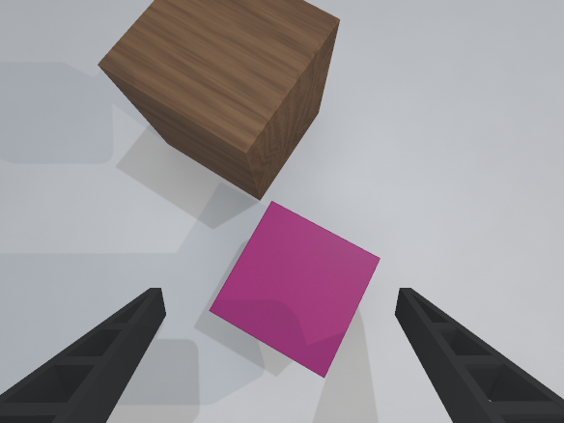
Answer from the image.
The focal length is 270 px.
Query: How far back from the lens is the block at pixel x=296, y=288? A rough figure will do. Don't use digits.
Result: Nine centimetres.
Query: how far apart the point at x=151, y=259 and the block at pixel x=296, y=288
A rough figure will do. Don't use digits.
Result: Nine centimetres.
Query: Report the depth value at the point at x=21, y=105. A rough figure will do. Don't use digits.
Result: Sixteen centimetres.
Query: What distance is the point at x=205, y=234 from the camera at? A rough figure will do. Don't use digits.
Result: Fourteen centimetres.
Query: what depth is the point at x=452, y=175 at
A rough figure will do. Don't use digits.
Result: Fifteen centimetres.
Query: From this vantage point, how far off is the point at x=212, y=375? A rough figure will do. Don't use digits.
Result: Thirteen centimetres.
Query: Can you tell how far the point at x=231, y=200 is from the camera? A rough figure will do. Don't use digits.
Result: Fifteen centimetres.
